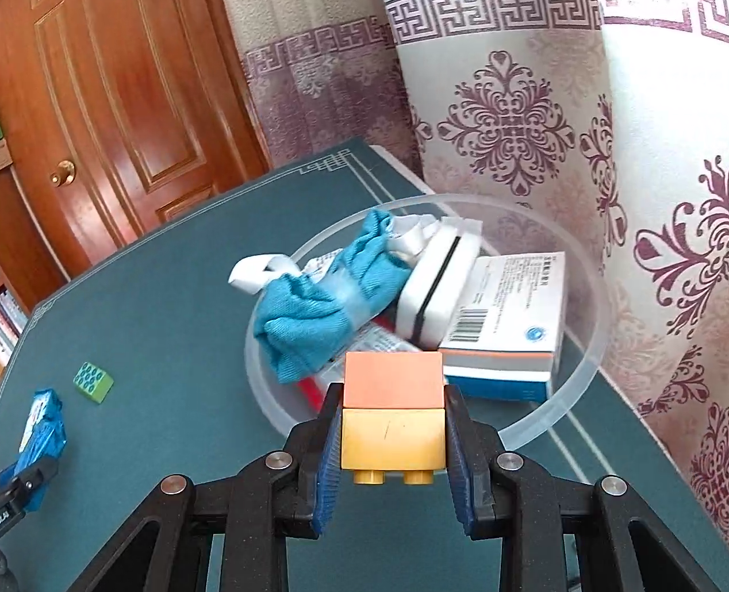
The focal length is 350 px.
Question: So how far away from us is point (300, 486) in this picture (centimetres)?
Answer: 7.1cm.

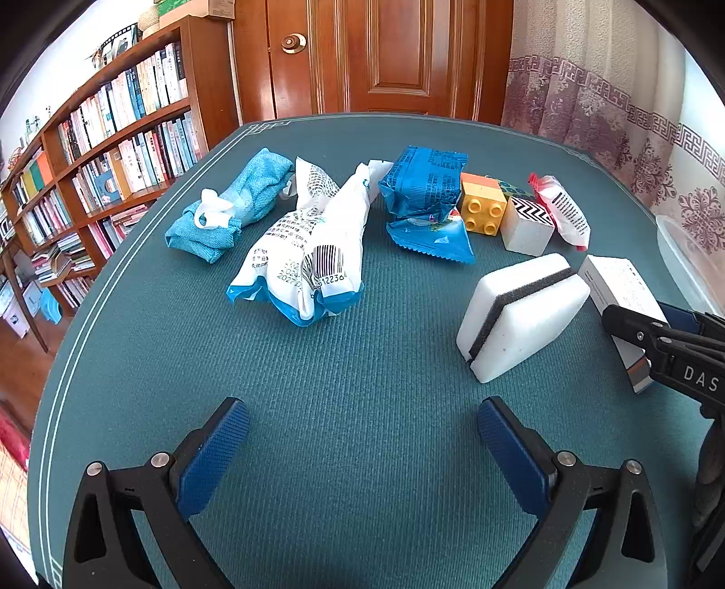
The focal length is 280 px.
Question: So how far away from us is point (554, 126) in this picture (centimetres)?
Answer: 38.9cm.

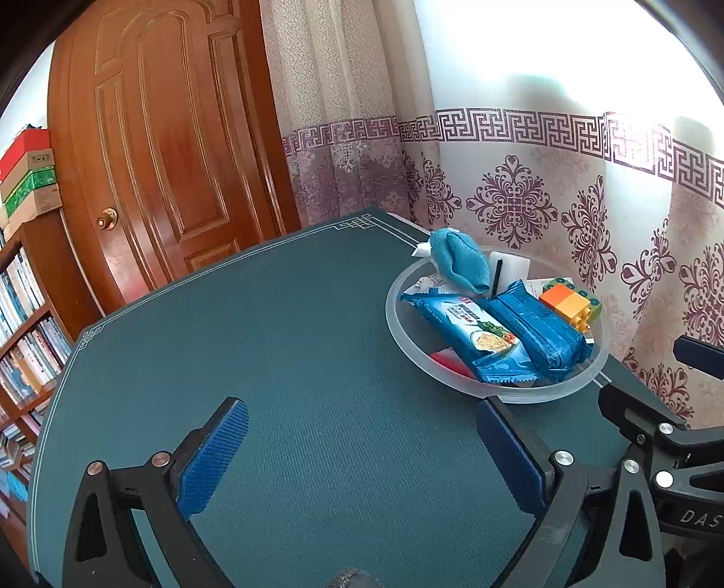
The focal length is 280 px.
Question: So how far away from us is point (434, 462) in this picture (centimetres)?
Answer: 17.0cm.

